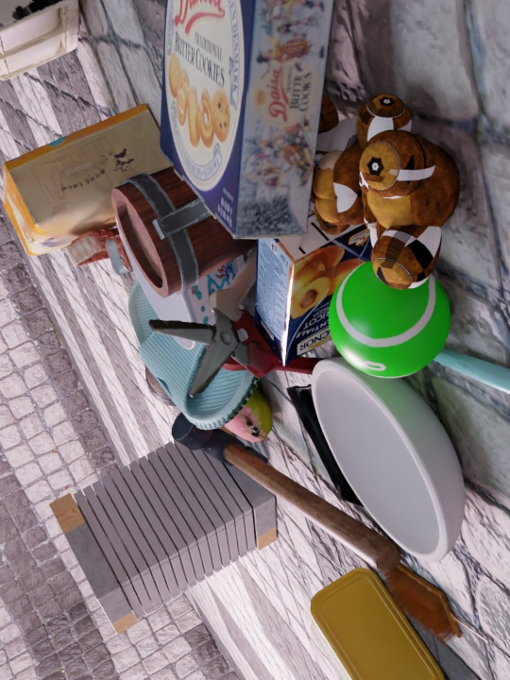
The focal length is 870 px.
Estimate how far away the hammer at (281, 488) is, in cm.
86.9
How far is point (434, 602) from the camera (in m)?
0.705
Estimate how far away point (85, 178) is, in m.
0.830
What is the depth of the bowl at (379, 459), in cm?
57.6
